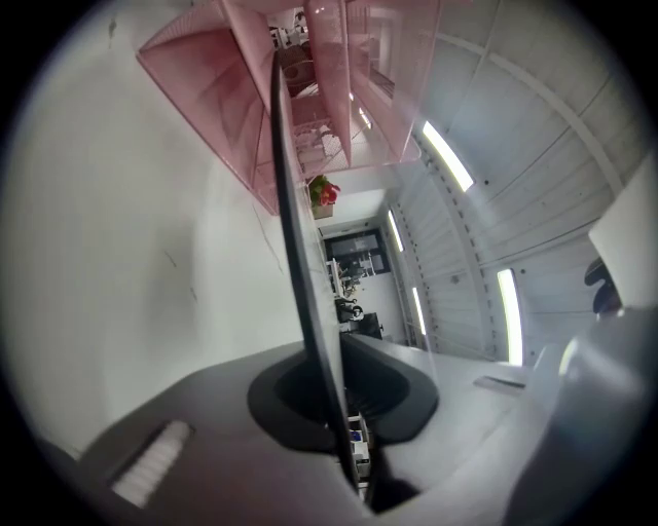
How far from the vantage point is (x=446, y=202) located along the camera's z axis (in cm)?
208.7

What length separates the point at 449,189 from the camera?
207.7cm

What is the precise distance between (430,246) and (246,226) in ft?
12.341

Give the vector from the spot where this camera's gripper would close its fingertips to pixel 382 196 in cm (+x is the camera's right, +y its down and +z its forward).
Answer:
(136.5, -186.3, 382.1)

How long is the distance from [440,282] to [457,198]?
1786mm

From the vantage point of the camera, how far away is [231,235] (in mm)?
178

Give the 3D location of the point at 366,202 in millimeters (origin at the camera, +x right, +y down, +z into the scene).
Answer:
(951, -1685, 4125)

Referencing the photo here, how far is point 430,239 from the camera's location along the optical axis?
308.7cm

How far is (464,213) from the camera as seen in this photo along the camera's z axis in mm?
1918

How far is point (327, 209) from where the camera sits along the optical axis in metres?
3.820

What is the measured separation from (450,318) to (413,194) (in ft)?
9.595

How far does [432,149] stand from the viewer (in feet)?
6.961

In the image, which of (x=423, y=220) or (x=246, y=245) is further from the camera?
(x=423, y=220)

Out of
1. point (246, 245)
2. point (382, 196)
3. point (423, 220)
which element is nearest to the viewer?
point (246, 245)

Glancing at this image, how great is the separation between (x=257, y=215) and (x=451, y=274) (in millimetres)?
3355

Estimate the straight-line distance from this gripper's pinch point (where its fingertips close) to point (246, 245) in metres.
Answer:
0.184

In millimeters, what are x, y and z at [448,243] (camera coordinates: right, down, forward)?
(2170, -358, 2499)

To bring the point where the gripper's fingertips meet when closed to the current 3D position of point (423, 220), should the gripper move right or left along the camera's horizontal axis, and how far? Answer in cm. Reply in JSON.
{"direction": "right", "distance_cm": 205.7}

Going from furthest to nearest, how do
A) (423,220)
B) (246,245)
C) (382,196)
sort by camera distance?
(382,196) > (423,220) > (246,245)

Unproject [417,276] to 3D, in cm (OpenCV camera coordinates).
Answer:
(229.5, 37.1, 386.4)

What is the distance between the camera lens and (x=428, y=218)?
297.9cm

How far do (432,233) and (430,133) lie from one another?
78.25 inches

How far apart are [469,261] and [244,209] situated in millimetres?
2717

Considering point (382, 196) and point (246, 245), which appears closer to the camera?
point (246, 245)

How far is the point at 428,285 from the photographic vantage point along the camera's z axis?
3.551 meters
